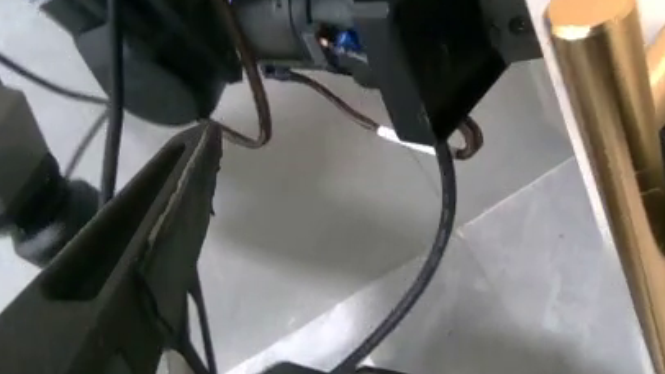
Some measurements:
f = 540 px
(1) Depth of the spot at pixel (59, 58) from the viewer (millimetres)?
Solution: That's 587 millimetres.
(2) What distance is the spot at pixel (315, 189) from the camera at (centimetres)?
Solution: That's 75.6 centimetres.
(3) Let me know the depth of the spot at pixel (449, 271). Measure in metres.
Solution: Close to 0.906 metres.
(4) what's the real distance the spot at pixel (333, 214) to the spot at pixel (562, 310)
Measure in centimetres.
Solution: Roughly 36.0 centimetres.
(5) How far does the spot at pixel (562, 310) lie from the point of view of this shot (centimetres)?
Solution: Estimated at 75.1 centimetres.
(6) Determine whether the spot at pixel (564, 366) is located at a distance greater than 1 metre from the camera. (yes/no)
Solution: No.
